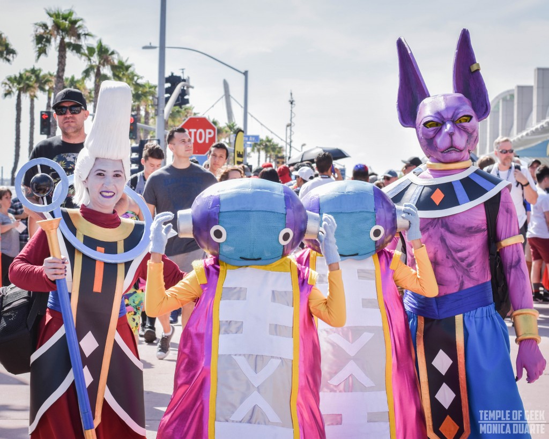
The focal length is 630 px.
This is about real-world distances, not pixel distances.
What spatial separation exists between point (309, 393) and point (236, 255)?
67cm

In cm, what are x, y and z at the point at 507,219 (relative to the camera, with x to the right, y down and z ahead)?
(115, 0, 309)

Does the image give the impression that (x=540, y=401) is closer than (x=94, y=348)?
No

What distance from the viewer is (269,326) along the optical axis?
2662mm

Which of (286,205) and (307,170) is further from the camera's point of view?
(307,170)

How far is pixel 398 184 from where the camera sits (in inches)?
136

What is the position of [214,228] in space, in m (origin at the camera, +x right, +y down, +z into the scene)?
(-0.26, 0.04, 2.70)

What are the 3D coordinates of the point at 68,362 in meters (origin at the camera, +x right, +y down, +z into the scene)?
(-0.93, 0.65, 2.84)

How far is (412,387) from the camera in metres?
2.99

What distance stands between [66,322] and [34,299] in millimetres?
303

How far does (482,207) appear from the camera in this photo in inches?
122

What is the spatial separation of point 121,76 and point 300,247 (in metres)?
25.5

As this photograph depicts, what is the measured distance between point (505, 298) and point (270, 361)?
1.30 metres

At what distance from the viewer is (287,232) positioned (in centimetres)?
270

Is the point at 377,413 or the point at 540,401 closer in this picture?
the point at 377,413

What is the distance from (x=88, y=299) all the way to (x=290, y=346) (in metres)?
0.97

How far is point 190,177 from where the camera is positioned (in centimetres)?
588

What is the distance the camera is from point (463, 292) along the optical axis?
308 cm

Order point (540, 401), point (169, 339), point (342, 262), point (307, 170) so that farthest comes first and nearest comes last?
1. point (307, 170)
2. point (169, 339)
3. point (540, 401)
4. point (342, 262)

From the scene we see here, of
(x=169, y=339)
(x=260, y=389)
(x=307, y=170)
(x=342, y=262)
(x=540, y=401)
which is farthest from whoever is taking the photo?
(x=307, y=170)

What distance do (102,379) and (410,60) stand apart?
7.82 ft

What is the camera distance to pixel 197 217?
9.02ft

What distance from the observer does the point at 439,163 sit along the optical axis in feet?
10.7
